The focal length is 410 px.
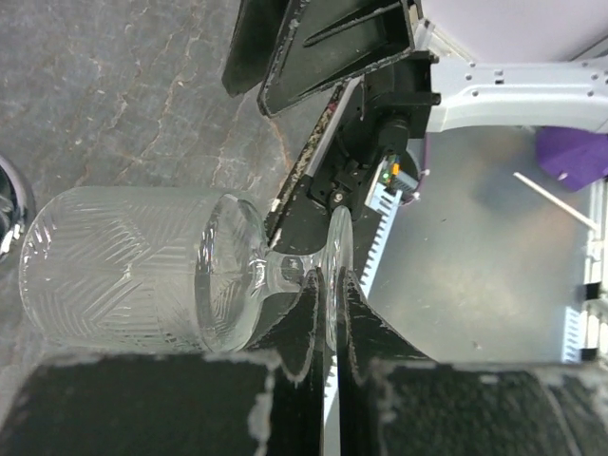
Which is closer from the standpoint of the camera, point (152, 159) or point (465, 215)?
point (152, 159)

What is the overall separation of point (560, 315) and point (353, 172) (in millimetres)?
402

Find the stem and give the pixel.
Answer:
(286, 271)

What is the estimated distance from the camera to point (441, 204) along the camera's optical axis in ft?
1.843

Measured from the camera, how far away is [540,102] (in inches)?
14.59

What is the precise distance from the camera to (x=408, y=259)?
51.2cm

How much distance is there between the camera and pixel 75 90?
1.361 feet

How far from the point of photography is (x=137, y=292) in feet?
0.466

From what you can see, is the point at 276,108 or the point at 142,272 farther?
the point at 276,108

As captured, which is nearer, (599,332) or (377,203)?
(377,203)

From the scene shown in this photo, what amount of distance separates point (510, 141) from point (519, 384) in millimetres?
734

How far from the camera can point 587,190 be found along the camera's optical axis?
0.719m

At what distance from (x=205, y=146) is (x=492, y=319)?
428 mm

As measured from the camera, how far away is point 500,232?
59.3 centimetres

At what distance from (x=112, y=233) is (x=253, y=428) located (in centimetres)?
13.6

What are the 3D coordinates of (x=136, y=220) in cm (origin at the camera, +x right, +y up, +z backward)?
(-6.0, 0.3, -15.4)

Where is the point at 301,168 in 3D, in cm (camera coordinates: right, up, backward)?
(-0.2, 7.0, -49.1)

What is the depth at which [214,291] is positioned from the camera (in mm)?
144
